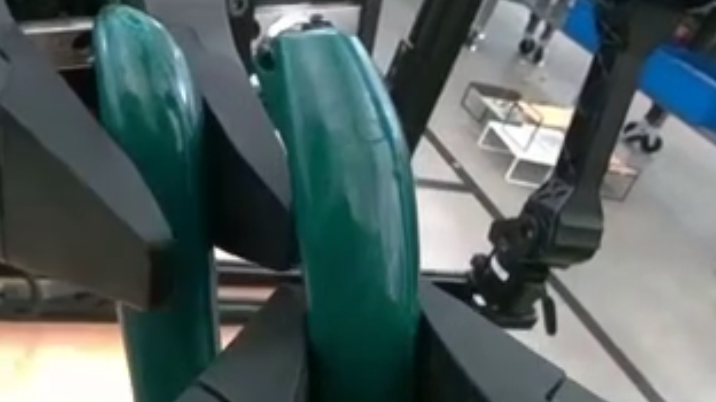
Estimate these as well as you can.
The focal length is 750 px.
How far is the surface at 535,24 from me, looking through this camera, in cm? The surface at 535,24 sits about 520.3 centimeters away.
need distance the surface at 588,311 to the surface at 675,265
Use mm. Somewhere around 838 millimeters.
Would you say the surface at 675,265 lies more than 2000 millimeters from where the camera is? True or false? true
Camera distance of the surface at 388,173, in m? It's about 0.085 meters away.
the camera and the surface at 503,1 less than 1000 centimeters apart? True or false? true
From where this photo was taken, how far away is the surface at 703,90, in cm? Close to 371.9 centimeters.
